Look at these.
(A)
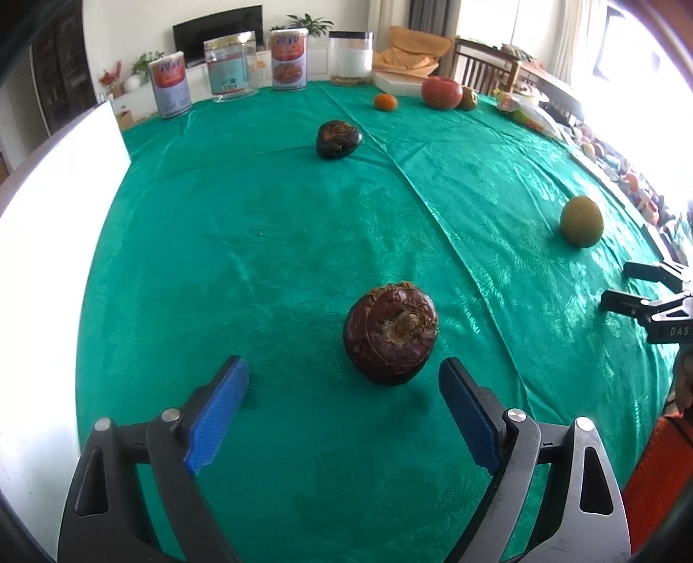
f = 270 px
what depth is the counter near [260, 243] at Roughly 16.0cm from the viewpoint.
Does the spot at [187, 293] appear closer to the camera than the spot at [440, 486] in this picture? No.
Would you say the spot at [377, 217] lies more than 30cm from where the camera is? No.
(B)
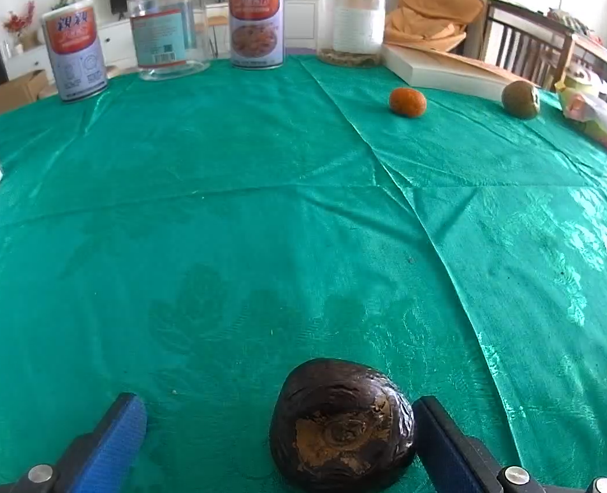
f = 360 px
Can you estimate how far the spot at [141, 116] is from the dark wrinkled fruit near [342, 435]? Around 29.3cm.
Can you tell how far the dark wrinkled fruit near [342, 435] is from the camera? Roughly 8.2cm from the viewpoint.
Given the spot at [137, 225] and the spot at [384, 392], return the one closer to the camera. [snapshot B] The spot at [384, 392] is closer to the camera.
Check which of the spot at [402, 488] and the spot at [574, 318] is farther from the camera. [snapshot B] the spot at [574, 318]
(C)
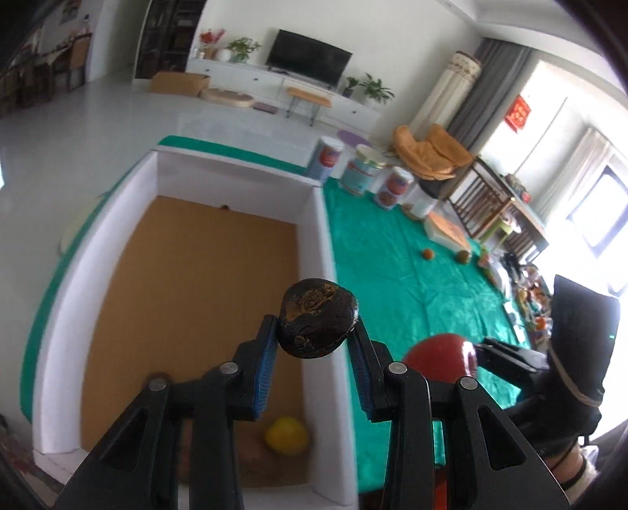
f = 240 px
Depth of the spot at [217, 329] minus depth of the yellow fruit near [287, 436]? About 8.1cm.
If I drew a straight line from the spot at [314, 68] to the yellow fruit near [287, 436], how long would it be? It comes to 301.6cm.
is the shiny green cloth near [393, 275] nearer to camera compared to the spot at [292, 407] No.
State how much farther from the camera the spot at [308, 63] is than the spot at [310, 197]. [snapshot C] Around 165.1cm deeper.
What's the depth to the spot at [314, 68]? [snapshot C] 211.1cm.
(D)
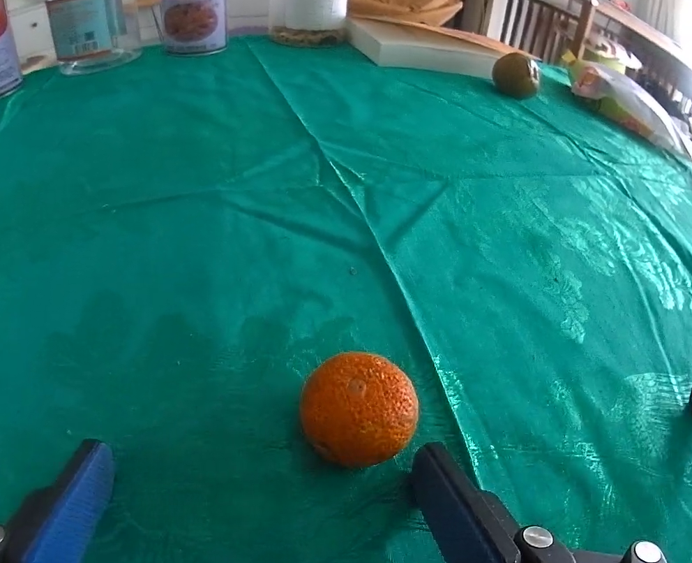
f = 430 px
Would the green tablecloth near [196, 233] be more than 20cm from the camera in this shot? No.
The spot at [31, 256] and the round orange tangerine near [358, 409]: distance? approx 15.3cm
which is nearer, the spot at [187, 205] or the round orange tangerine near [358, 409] It looks like the round orange tangerine near [358, 409] is nearer.
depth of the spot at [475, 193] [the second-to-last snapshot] The camera is 200.9cm from the spot at [475, 193].
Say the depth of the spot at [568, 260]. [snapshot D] 20.1cm from the camera.
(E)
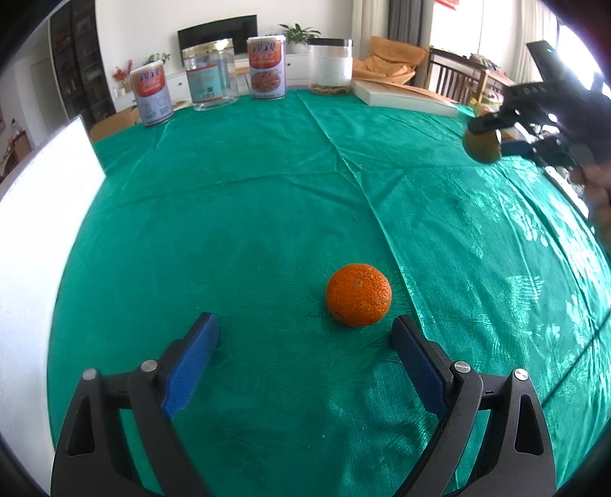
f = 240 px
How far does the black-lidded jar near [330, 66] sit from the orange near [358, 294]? ~40.5cm
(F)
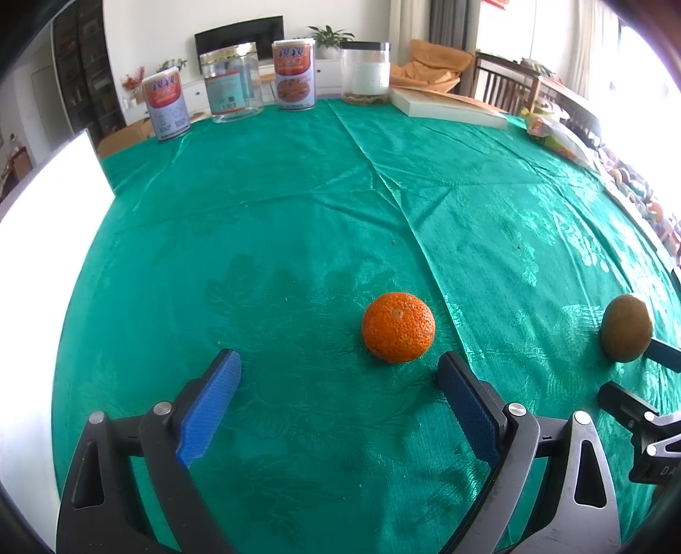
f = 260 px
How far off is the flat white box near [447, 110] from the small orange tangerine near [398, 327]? I get 39.0cm.
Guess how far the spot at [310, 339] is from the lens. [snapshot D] Somewhere near 14.2cm.
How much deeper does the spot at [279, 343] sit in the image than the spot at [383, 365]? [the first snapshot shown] Roughly 2.1cm.
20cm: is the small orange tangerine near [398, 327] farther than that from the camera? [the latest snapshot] No.
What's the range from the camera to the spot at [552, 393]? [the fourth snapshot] Close to 14.3cm.
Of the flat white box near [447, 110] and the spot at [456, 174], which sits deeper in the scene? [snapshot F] The flat white box near [447, 110] is farther.
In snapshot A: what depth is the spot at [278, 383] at About 11.4cm from the camera.
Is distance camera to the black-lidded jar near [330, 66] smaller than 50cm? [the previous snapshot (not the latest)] Yes.
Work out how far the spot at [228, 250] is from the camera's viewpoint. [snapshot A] The spot at [228, 250] sits about 15.6cm away.
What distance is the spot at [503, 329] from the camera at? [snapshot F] 12.2cm or so.
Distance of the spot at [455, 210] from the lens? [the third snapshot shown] It's 227.3cm away.
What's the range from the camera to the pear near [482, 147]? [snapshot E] Roughly 16.2cm from the viewpoint.
